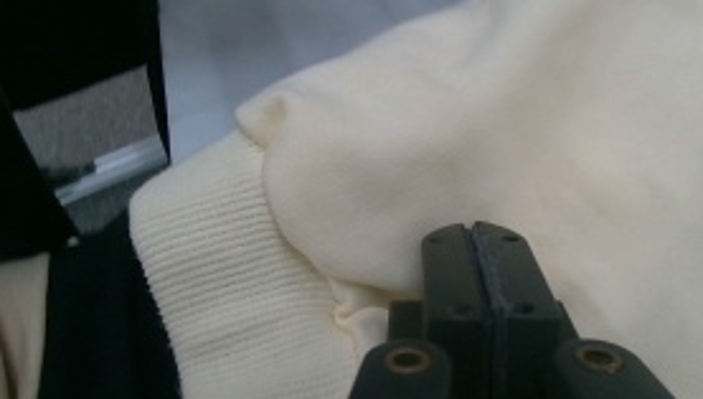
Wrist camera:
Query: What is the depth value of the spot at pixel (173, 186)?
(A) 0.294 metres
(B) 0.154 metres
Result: B
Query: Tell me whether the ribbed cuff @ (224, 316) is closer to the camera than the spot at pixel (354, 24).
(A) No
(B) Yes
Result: B
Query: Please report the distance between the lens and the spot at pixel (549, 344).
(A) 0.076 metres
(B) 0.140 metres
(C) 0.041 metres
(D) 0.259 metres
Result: A
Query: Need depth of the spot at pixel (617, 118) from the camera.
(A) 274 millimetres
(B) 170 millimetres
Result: B
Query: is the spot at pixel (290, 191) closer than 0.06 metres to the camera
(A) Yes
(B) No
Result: B
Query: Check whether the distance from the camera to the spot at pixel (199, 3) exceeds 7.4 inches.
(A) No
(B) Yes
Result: B
